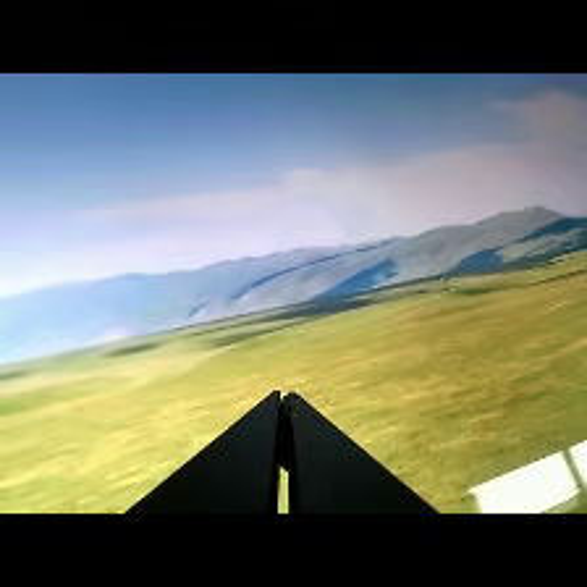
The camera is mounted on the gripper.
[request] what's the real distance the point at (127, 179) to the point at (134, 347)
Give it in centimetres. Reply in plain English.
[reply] distance from the point at (127, 179) to the point at (134, 347) is roughly 17.9 cm
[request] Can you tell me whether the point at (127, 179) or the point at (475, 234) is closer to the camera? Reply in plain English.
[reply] When the point at (127, 179) and the point at (475, 234) are compared by distance to the camera, the closer is the point at (127, 179).
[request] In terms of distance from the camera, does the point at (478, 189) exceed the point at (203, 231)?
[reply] Yes
